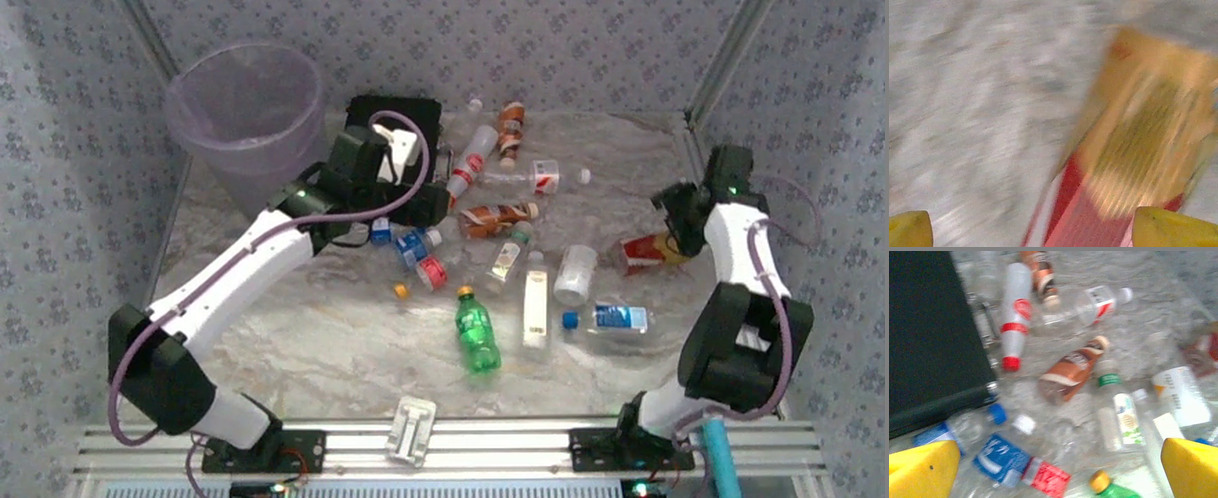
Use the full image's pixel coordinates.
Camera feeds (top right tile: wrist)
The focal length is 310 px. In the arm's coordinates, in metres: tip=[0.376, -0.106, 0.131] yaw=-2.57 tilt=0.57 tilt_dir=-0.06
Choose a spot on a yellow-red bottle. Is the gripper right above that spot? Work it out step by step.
Yellow-red bottle: at (1147, 145)
Where the gripper would land: (1088, 168)
Offset right in the picture ≈ 0.024 m
Offset up in the picture ≈ 0.012 m
Picture right, in the arm's axes = (cos(yaw), sin(yaw)) = (cos(-2.57), sin(-2.57)) = (-0.841, -0.541)
Picture up, in the arm's axes = (-sin(yaw), cos(yaw)) = (0.541, -0.841)
Move = offset right × picture right + offset up × picture up = 0.024 × (-0.841, -0.541) + 0.012 × (0.541, -0.841) = (-0.014, -0.023) m
Goal = tip + move = (0.376, -0.106) + (-0.014, -0.023) = (0.362, -0.129) m
Length of the move = √((-0.014)² + (-0.023)²) = 0.027 m
Lined up (within 0.02 m)? 0.027 ≥ 0.02, so no
